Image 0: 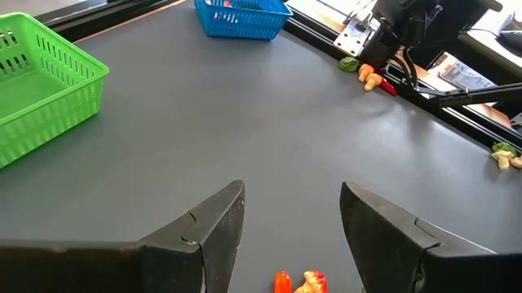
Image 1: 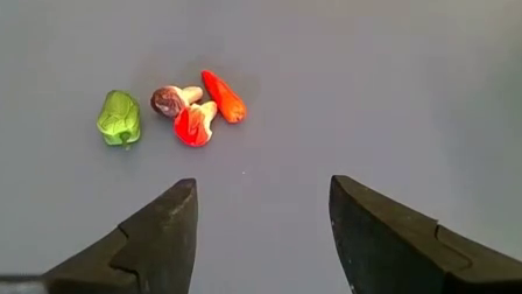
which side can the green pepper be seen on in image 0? right
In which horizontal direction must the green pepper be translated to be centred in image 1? right
